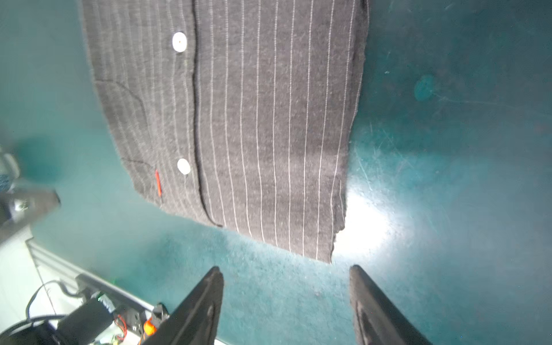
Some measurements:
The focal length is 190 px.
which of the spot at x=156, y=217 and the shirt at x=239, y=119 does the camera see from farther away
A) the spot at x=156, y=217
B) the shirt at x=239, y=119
A

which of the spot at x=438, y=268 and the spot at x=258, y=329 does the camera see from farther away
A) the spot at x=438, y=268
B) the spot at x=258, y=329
B

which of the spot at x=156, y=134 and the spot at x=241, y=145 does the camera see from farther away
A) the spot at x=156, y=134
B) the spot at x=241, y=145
A

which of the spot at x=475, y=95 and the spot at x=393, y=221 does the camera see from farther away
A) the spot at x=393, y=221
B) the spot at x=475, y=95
A

